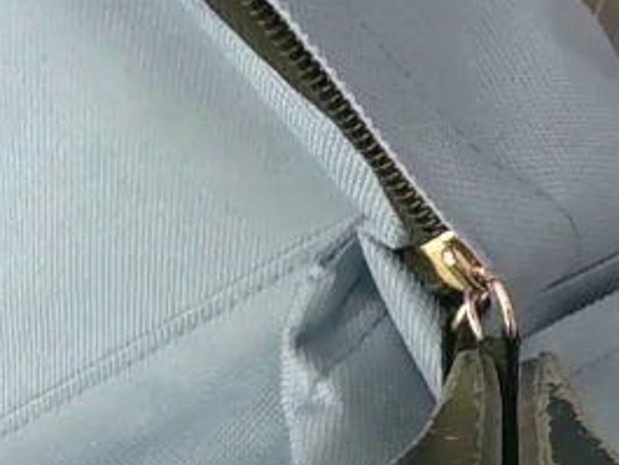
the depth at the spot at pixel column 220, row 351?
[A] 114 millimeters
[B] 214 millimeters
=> B
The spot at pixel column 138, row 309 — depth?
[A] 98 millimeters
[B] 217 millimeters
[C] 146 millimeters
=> B
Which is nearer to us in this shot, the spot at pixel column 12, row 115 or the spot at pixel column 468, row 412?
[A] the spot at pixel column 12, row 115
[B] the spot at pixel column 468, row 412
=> B
